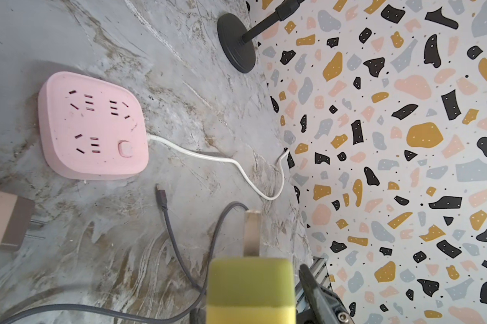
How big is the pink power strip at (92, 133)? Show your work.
True size ≈ 10.0 cm
Endpoints: (89, 77), (96, 179)
Size in the image = √((96 - 89)² + (179 - 77)²) = 102 px
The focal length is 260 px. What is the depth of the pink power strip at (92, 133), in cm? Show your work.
Depth = focal length · true size / size in the image = 260 · 10.0 / 102 = 25.5 cm
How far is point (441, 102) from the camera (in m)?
0.526
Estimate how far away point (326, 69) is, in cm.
62.6
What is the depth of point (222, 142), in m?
0.467
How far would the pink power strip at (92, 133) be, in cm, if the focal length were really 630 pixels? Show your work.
Depth = focal length · true size / size in the image = 630 · 10.0 / 102 = 61.8 cm
